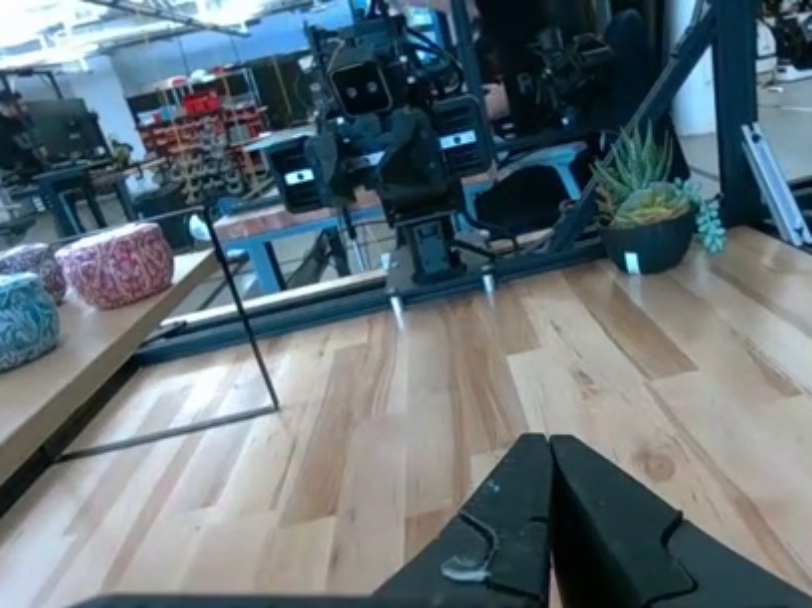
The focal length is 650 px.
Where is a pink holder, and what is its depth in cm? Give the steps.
Position in the image: (118, 266)
Opposite edges: (105, 231), (131, 302)
Size in the image = √((131 - 105)² + (302 - 231)²) = 76 px
Actual size ≈ 4.6 cm
Distance = focal length · actual size / size in the image = 650 · 4.6 / 76 = 39.3 cm
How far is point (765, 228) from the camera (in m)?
0.73
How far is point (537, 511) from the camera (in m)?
0.08
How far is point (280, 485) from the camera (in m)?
0.46
